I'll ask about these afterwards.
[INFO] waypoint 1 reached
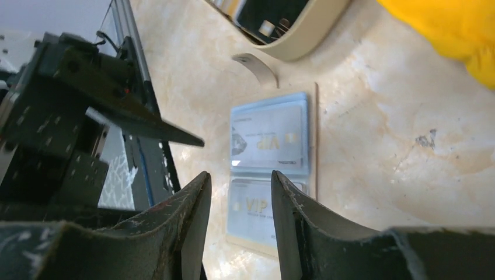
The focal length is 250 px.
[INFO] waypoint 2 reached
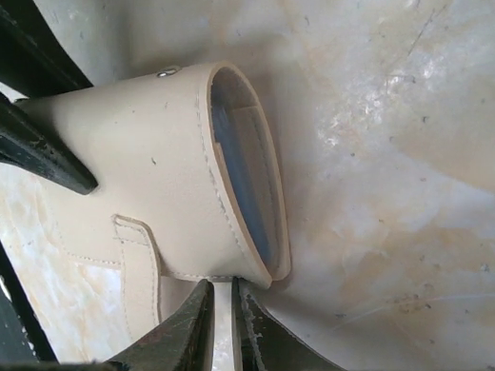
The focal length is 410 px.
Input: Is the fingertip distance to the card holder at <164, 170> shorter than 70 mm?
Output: Yes
